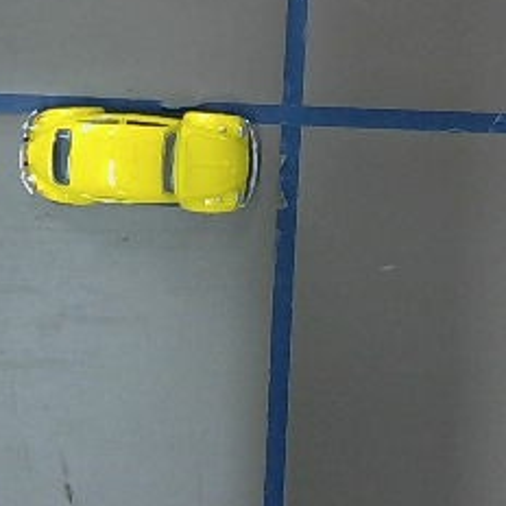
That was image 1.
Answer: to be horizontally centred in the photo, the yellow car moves right.
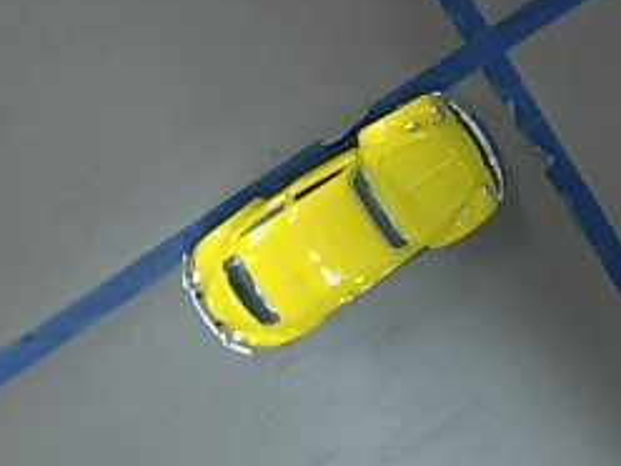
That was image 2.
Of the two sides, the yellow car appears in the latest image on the right.
